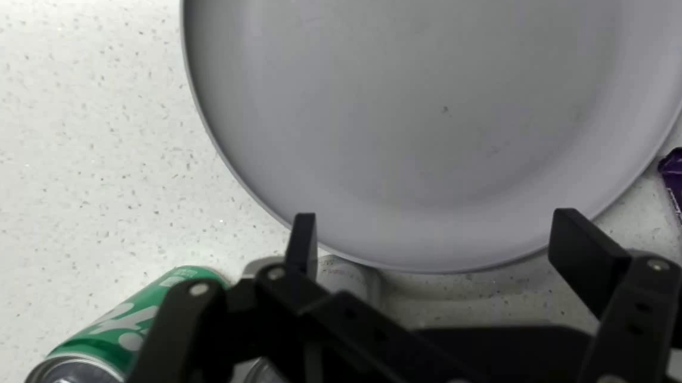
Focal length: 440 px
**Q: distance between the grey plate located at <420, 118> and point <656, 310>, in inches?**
roughly 6.5 inches

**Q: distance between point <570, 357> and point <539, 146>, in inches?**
roughly 6.8 inches

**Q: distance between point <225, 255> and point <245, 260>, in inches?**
roughly 0.5 inches

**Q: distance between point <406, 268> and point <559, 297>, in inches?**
roughly 3.7 inches

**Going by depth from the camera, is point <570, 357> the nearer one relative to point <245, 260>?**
yes

